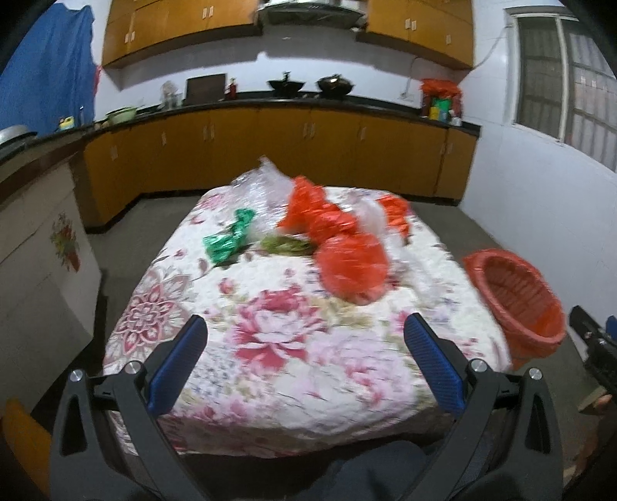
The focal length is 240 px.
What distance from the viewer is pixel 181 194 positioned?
6.096 ft

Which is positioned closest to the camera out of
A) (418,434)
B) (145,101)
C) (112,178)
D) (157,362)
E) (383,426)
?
(157,362)

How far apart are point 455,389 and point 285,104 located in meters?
1.803

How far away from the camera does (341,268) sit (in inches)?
11.90

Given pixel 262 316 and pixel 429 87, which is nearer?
pixel 262 316

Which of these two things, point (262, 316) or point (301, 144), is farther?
point (301, 144)

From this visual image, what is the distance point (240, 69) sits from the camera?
1.658 metres

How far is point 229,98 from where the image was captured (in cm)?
177.4

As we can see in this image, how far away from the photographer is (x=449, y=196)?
6.366 ft

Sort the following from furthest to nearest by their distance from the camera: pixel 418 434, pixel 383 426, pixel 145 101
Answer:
pixel 145 101 → pixel 418 434 → pixel 383 426

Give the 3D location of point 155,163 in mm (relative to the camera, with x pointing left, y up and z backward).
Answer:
(1281, 744, -1608)

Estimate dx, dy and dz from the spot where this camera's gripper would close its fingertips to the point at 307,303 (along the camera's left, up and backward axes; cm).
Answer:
(-0.1, -3.3, -17.5)

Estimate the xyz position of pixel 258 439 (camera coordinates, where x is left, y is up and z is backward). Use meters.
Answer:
(0.055, -0.209, -0.198)

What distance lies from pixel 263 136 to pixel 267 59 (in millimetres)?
916

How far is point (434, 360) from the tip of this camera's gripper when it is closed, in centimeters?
7.3

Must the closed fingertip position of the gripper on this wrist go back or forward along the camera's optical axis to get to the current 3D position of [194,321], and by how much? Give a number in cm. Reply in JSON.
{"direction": "back", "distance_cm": 3.0}

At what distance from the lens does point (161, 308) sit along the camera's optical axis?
272 mm

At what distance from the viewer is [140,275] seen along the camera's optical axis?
3.413 ft

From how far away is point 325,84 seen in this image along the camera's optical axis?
1540mm

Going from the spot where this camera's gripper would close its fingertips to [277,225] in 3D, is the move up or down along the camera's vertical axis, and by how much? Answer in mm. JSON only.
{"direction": "up", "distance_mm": 79}

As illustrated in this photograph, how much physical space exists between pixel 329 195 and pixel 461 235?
1466 mm

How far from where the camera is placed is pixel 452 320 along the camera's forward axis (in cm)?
28.0

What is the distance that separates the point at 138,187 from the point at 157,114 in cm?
68.0

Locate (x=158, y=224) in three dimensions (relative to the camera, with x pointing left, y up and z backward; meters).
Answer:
(1.069, 0.194, -1.458)

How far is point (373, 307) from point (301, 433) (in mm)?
186

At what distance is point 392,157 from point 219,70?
1.788 m

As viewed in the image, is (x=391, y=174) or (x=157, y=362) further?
(x=391, y=174)
